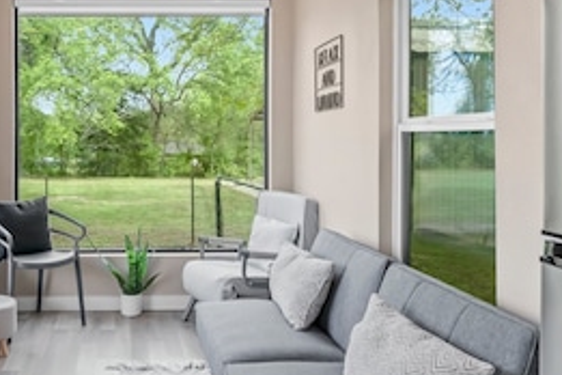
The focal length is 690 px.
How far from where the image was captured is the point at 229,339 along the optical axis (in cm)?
330

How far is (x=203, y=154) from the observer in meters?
5.47

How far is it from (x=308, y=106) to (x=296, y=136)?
1.43ft

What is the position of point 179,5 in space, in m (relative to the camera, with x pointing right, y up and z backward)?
(-0.78, 1.39, -5.17)

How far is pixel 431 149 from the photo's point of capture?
3.35 meters

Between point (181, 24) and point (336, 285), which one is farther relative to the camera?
point (181, 24)

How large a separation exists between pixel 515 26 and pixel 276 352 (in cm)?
164

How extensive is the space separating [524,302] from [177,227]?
3.42m

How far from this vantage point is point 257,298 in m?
4.33

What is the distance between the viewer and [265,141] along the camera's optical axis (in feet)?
18.1

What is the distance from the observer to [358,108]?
3.96 m

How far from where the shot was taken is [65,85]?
5.17m

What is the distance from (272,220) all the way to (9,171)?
201 centimetres

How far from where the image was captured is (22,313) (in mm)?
4973

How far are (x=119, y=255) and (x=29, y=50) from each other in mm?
1744

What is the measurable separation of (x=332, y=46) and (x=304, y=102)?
0.76 meters

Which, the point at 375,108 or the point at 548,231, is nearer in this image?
the point at 548,231

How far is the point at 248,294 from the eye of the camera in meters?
4.36

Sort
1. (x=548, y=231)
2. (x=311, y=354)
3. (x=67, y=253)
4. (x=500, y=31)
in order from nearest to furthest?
(x=548, y=231) < (x=500, y=31) < (x=311, y=354) < (x=67, y=253)

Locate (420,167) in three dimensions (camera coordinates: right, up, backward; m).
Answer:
(0.64, 0.10, -3.47)

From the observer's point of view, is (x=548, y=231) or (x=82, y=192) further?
(x=82, y=192)

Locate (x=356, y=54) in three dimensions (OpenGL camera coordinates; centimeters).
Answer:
(40, 75, -398)

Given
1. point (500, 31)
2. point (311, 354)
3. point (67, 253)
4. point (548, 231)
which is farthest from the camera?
point (67, 253)
